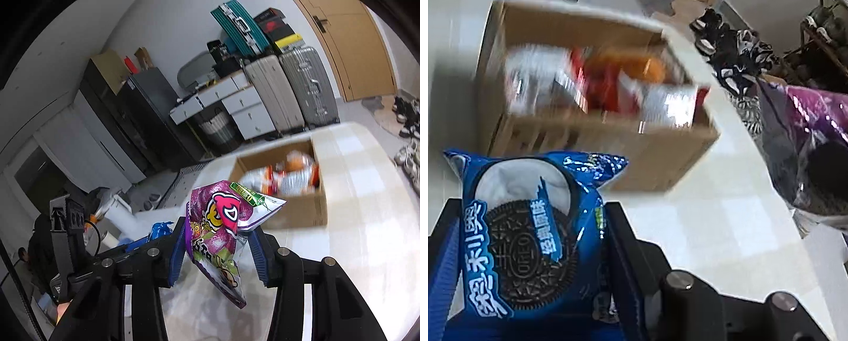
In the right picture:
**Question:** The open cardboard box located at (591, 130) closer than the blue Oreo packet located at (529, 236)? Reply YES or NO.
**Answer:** NO

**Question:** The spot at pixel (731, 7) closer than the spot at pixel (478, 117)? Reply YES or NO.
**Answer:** NO

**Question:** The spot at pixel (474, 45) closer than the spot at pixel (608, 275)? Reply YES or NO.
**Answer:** NO

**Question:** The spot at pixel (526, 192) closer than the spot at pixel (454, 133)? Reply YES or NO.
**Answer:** YES

